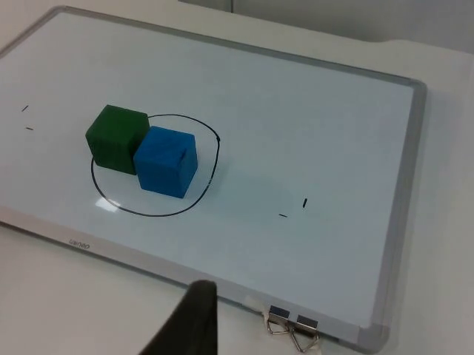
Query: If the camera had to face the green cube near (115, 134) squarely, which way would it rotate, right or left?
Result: left
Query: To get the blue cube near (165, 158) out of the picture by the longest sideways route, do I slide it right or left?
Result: right
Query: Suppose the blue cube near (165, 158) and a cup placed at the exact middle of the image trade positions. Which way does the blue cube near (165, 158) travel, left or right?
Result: right
